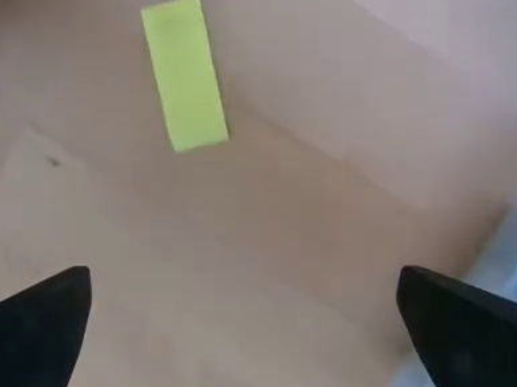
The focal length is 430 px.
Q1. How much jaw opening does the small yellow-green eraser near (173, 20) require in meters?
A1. 0.021

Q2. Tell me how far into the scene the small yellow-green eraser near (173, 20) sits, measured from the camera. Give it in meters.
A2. 0.147

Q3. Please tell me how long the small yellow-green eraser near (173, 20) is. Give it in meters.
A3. 0.050

